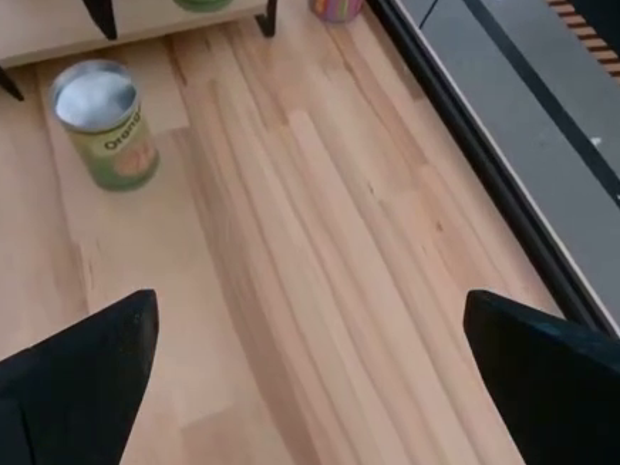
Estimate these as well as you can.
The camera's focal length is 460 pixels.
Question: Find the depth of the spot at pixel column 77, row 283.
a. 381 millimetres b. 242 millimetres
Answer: a

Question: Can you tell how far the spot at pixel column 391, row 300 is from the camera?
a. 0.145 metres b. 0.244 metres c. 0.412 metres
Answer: c

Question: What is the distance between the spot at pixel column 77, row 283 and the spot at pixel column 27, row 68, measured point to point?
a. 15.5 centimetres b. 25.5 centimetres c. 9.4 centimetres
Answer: b

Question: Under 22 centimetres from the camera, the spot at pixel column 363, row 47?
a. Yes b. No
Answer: b

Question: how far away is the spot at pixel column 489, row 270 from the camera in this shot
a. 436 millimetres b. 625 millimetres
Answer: a

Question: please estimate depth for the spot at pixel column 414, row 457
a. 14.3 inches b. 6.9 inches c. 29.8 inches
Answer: a

